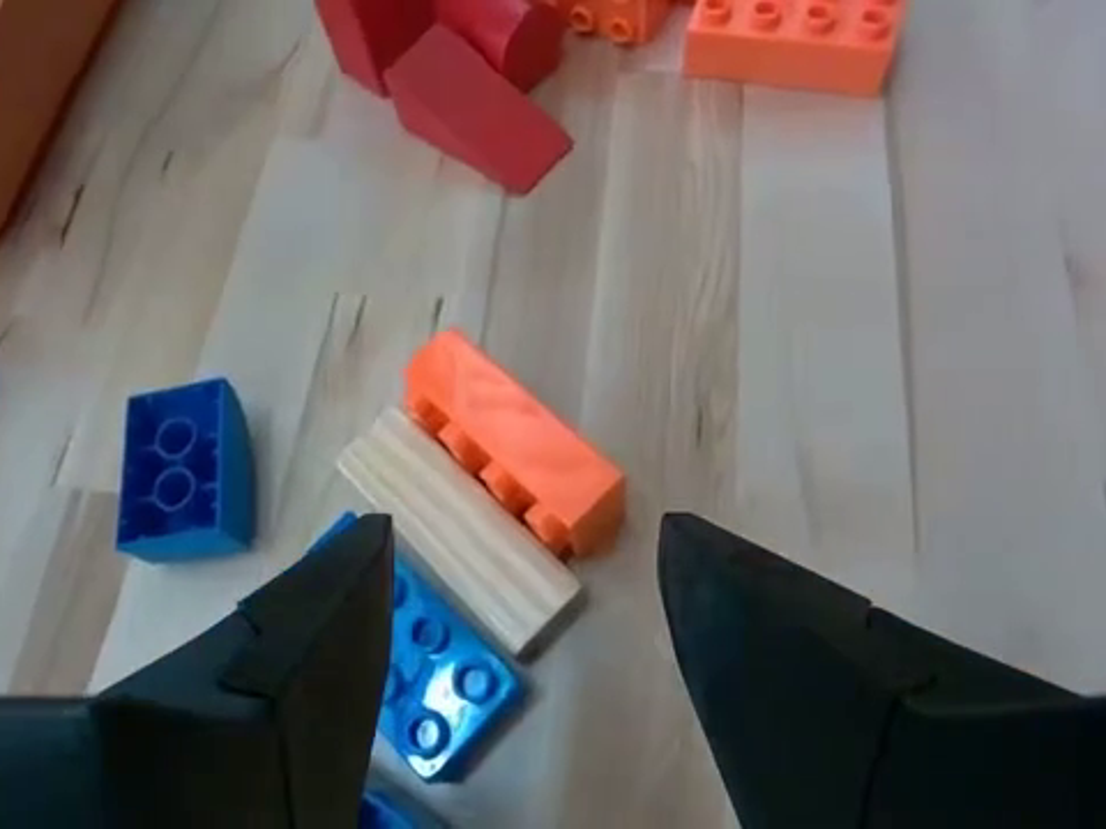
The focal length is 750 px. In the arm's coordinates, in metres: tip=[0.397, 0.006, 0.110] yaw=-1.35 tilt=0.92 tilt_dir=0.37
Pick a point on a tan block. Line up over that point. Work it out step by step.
Tan block: pixel (461, 549)
Spot straight below the gripper: (573, 691)
Error right in the picture ≈ -0.024 m
Error up in the picture ≈ 0.033 m
Picture right, in the arm's axes = (cos(yaw), sin(yaw)) = (cos(-1.35), sin(-1.35)) = (0.219, -0.976)
Picture up, in the arm's axes = (-sin(yaw), cos(yaw)) = (0.976, 0.219)
Move = error right × picture right + error up × picture up = -0.024 × (0.219, -0.976) + 0.033 × (0.976, 0.219) = (0.027, 0.031) m
New position = tip + move = (0.397, 0.006) + (0.027, 0.031) = (0.424, 0.037) m
Distance to move = √(0.027² + 0.031²) = 0.041 m
Already lined up (within 0.02 m)? 0.041 ≥ 0.02, so no
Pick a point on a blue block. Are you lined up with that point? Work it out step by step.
Blue block: pixel (438, 668)
Spot straight below the gripper: (573, 691)
Error right in the picture ≈ -0.031 m
Error up in the picture ≈ 0.003 m
Picture right, in the arm's axes = (cos(yaw), sin(yaw)) = (cos(-1.35), sin(-1.35)) = (0.219, -0.976)
Picture up, in the arm's axes = (-sin(yaw), cos(yaw)) = (0.976, 0.219)
Move = error right × picture right + error up × picture up = -0.031 × (0.219, -0.976) + 0.003 × (0.976, 0.219) = (-0.004, 0.031) m
New position = tip + move = (0.397, 0.006) + (-0.004, 0.031) = (0.393, 0.037) m
Distance to move = √((-0.004)² + 0.031²) = 0.031 m
Lined up (within 0.02 m)? 0.031 ≥ 0.02, so no
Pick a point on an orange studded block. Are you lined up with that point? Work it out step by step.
Orange studded block: pixel (505, 438)
Spot straight below the gripper: (573, 691)
Error right in the picture ≈ -0.009 m
Error up in the picture ≈ 0.054 m
Picture right, in the arm's axes = (cos(yaw), sin(yaw)) = (cos(-1.35), sin(-1.35)) = (0.219, -0.976)
Picture up, in the arm's axes = (-sin(yaw), cos(yaw)) = (0.976, 0.219)
Move = error right × picture right + error up × picture up = -0.009 × (0.219, -0.976) + 0.054 × (0.976, 0.219) = (0.051, 0.021) m
New position = tip + move = (0.397, 0.006) + (0.051, 0.021) = (0.448, 0.027) m
Distance to move = √(0.051² + 0.021²) = 0.055 m
Lined up (within 0.02 m)? 0.055 ≥ 0.02, so no
